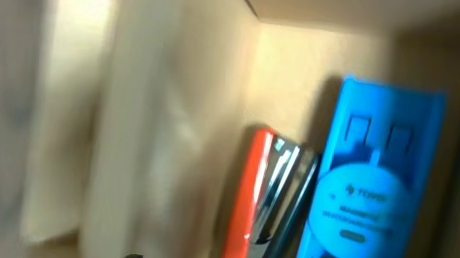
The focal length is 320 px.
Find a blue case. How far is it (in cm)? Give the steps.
Pixel: (378, 150)
Edges: (315, 191), (414, 218)
Span in pixels = sqrt((414 - 315)**2 + (218 - 191)**2) = 103 px
Physical span ~ 5.1 cm
Distance from the camera = focal length * physical span / span in pixels = 320 * 5.1 / 103 = 15.8 cm
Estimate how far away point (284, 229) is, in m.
0.19
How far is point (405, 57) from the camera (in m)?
0.18
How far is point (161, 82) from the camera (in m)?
0.13
